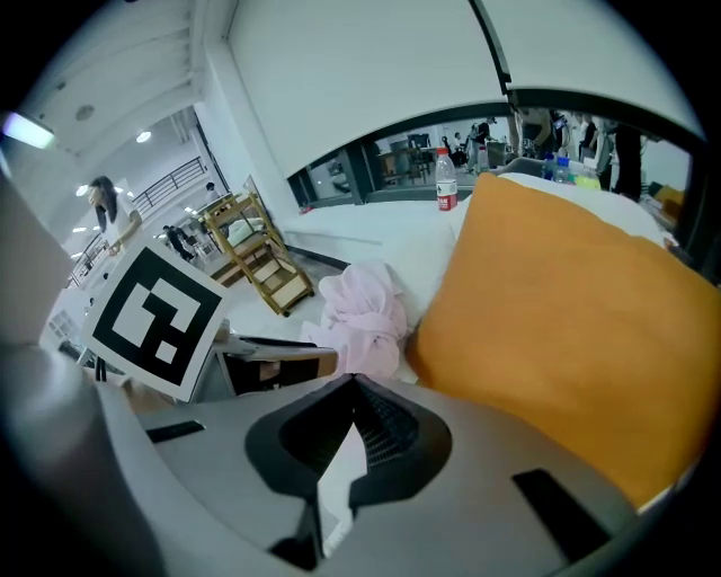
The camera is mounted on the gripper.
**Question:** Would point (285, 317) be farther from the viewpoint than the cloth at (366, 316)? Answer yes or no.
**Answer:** yes

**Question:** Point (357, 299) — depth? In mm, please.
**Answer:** 304

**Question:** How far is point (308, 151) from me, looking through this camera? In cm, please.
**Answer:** 90.7

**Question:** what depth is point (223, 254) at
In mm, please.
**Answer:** 2201

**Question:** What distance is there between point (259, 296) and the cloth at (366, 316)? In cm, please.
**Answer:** 137.3

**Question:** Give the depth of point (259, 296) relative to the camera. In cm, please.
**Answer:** 134.6

